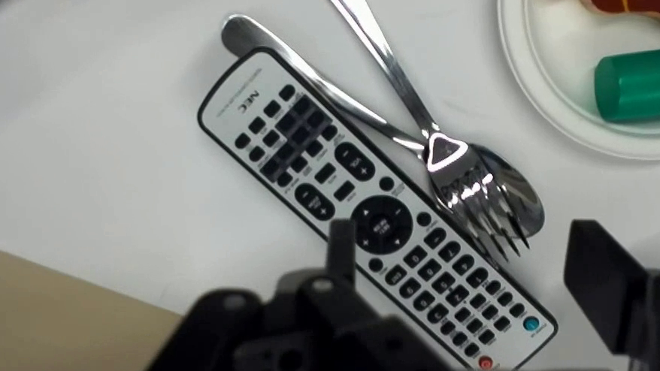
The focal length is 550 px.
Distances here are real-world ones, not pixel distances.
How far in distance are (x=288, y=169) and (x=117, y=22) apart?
108mm

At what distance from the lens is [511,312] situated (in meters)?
0.267

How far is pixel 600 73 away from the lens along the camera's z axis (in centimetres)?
25.2

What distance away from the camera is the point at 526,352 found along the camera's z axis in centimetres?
27.2

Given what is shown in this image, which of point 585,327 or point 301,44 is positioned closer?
point 301,44

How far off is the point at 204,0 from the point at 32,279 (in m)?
0.162

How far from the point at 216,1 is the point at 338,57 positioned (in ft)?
0.202

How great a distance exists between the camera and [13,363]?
0.229 m

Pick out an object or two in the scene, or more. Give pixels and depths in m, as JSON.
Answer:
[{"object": "fork", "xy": [447, 153], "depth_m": 0.263}, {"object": "remote", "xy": [382, 225], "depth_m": 0.256}, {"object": "spoon", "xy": [517, 191], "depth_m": 0.261}]

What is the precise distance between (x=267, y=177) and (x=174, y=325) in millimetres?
99

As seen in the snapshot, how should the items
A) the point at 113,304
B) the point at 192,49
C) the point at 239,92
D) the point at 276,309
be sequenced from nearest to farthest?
the point at 276,309 → the point at 239,92 → the point at 192,49 → the point at 113,304

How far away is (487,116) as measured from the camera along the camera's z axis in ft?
0.872

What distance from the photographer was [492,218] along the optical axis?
26.4cm

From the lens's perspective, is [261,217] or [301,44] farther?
[261,217]

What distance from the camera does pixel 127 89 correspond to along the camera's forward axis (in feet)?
0.893

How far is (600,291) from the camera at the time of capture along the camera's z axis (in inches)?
5.36

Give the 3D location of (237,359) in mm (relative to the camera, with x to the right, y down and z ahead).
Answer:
(-17, 32, 101)

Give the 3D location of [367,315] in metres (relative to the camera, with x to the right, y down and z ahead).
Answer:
(0.008, 0.026, 0.109)
